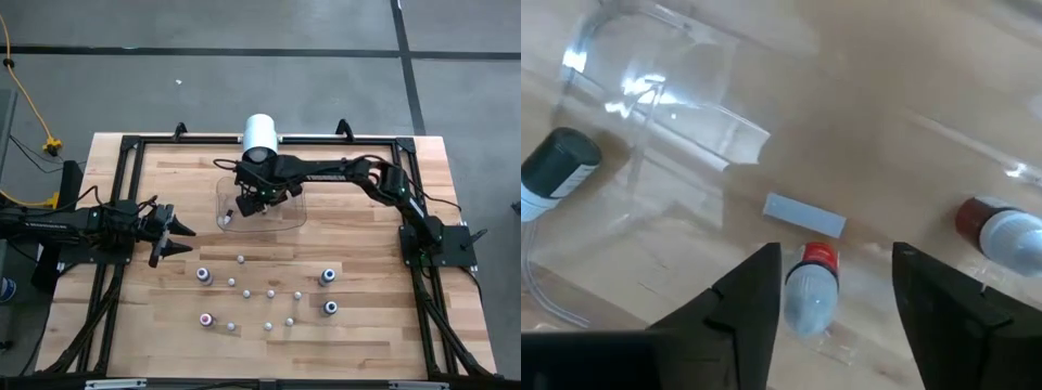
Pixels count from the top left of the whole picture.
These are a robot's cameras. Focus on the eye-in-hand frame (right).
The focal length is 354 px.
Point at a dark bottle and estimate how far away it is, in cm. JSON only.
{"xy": [547, 175], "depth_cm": 13.3}
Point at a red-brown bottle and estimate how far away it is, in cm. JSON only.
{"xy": [1007, 232], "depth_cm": 10.1}
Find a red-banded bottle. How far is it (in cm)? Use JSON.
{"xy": [812, 260], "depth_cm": 11.9}
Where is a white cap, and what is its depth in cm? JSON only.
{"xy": [811, 284], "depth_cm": 10.8}
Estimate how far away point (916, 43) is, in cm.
12.9
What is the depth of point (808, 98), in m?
0.14
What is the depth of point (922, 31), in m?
0.13
